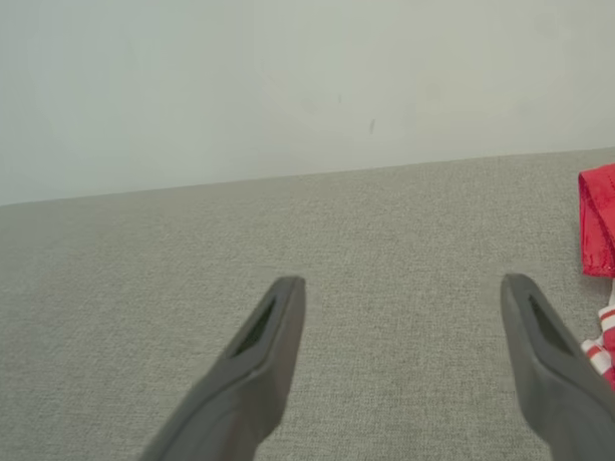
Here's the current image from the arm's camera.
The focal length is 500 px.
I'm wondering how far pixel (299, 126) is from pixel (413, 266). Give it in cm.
35.3 centimetres
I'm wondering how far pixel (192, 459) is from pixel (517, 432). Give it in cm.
16.6 centimetres
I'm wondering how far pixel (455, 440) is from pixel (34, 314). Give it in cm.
29.1 centimetres
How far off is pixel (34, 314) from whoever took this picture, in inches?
14.3 inches
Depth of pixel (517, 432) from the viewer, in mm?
189 millimetres
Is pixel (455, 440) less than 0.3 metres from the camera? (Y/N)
Y
